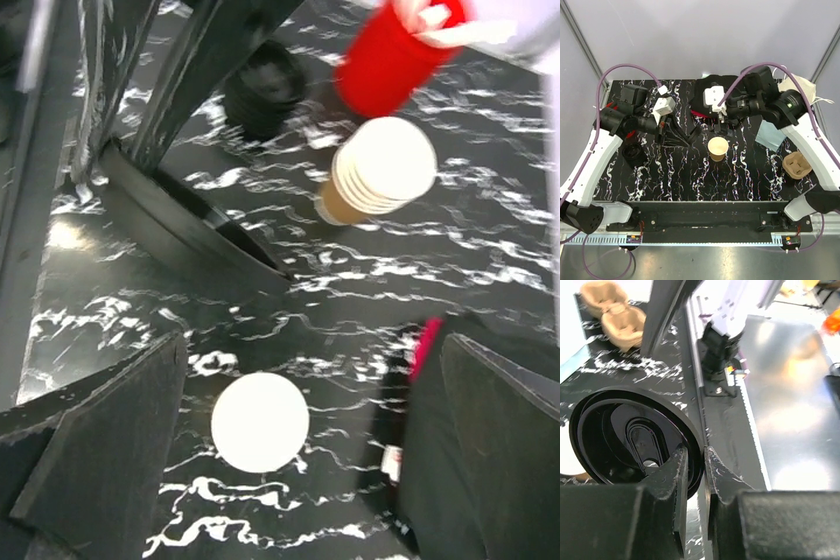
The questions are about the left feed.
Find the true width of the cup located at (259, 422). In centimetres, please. 9.1 cm
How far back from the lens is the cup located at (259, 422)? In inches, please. 16.4 in
